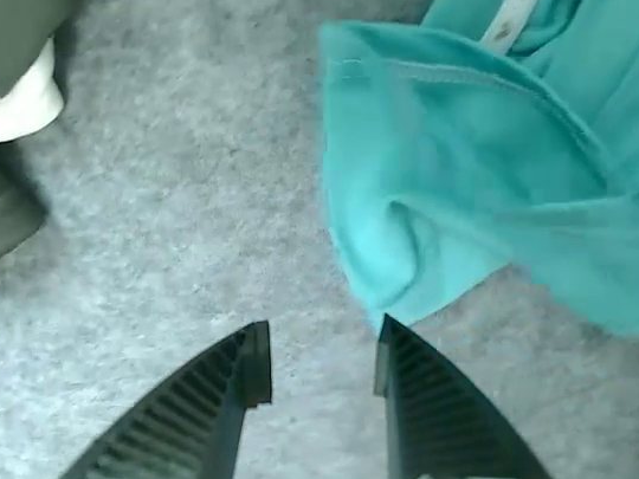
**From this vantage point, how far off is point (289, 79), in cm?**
18.0 cm.

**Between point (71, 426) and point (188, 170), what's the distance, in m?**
0.127 m.

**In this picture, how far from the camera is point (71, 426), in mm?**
227 mm.

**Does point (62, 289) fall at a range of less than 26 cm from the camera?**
Yes.

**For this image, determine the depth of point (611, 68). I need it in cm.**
17.4 cm.

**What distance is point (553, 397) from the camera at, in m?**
0.218 m.

